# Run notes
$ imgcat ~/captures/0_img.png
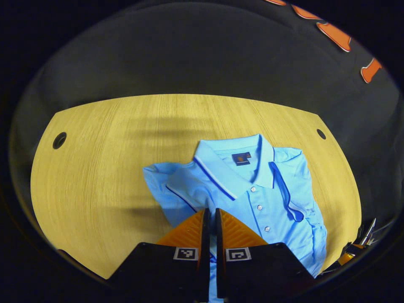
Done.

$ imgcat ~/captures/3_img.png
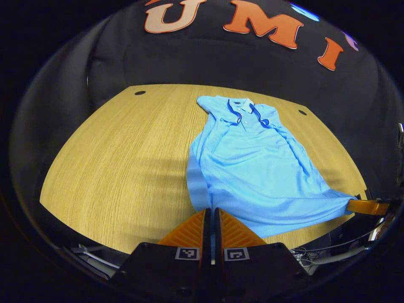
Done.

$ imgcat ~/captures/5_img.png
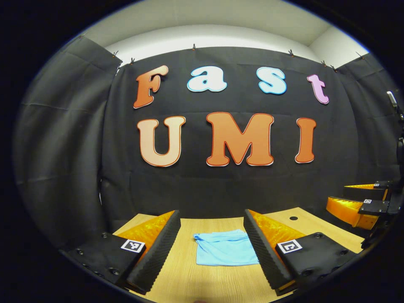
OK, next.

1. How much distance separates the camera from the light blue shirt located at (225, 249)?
Approx. 41.9 centimetres.
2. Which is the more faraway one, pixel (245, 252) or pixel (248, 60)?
Pixel (248, 60).
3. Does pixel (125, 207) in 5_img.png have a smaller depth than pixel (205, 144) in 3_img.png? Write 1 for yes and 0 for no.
0
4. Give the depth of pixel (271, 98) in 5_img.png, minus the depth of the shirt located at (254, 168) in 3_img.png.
42.5 centimetres.
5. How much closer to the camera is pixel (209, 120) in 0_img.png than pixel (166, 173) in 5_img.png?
49.2 centimetres.
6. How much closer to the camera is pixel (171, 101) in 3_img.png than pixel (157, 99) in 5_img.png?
29.9 centimetres.
